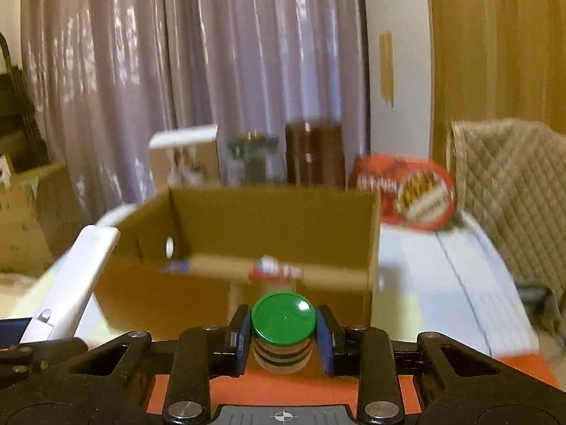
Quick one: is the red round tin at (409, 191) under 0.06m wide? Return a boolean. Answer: False
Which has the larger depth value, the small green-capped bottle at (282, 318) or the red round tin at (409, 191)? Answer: red round tin
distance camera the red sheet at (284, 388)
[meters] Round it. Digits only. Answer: 0.32
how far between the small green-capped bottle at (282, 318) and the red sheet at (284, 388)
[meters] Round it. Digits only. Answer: 0.24
